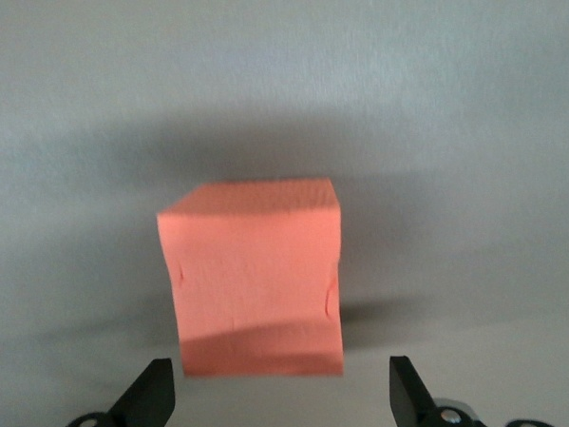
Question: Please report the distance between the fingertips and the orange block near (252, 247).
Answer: roughly 0.067 m

